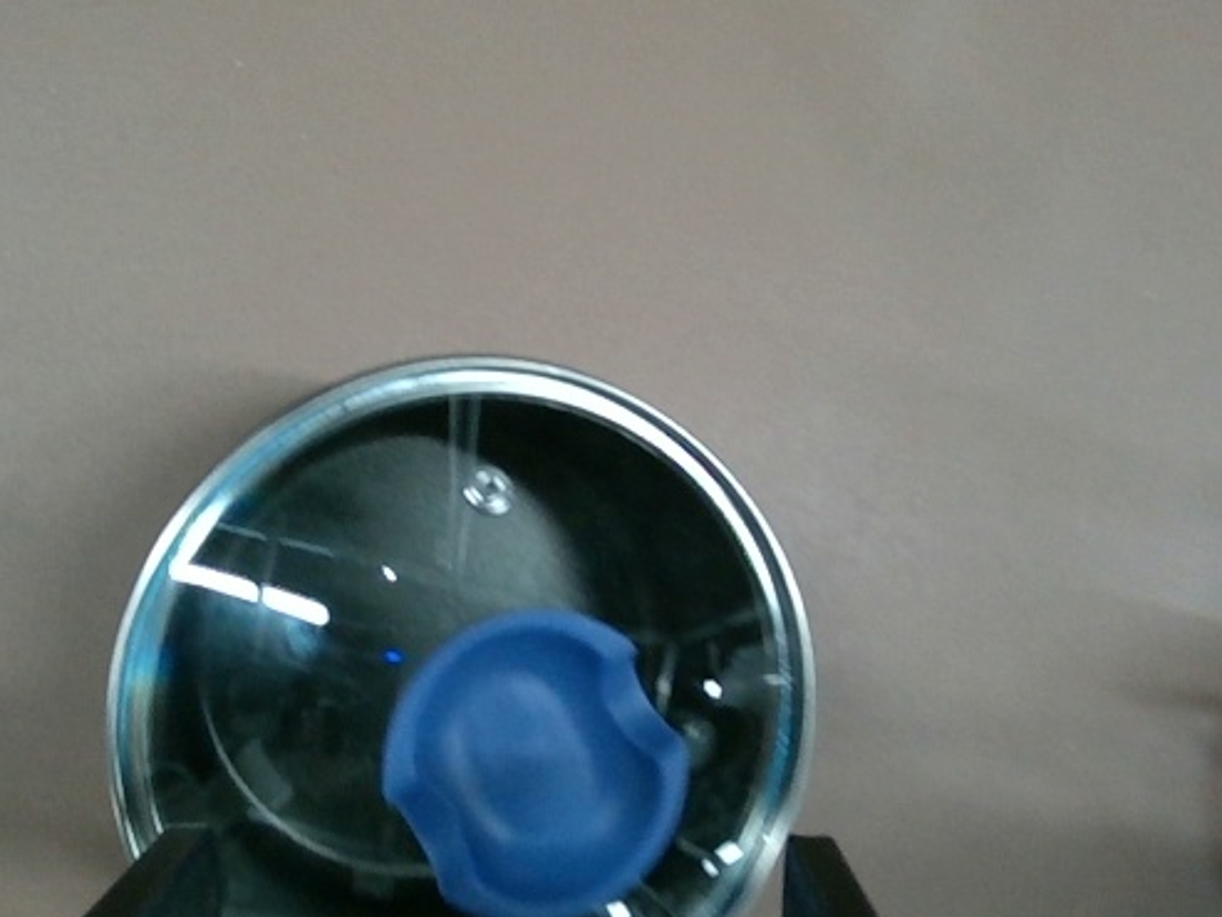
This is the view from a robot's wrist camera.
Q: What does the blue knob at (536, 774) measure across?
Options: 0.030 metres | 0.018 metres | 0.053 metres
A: 0.053 metres
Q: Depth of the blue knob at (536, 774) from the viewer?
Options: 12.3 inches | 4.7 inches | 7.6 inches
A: 7.6 inches
